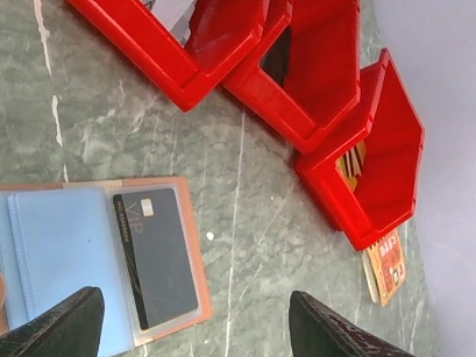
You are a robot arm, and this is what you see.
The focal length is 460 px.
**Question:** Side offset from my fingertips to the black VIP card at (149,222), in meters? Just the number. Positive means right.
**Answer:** -0.035

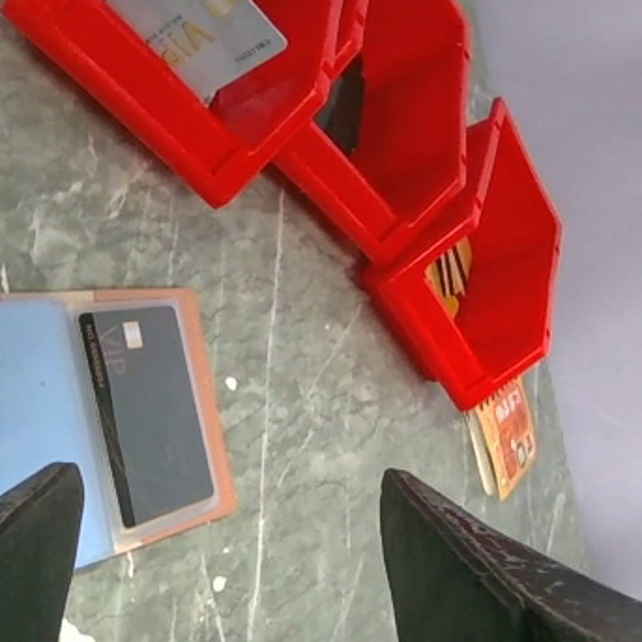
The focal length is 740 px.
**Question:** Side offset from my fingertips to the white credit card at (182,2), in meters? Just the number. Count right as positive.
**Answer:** -0.024

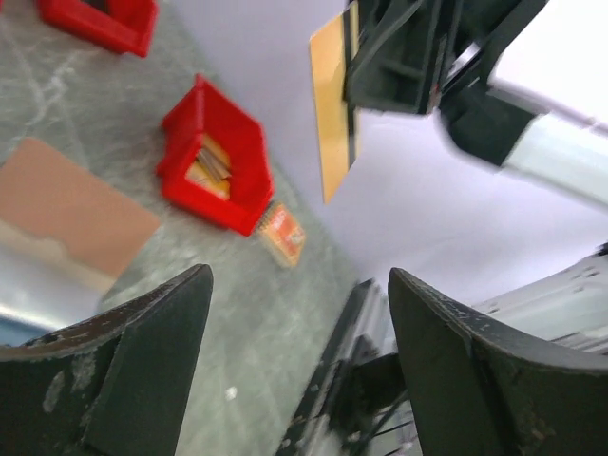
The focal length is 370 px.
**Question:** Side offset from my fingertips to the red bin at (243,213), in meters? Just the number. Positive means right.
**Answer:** -0.076

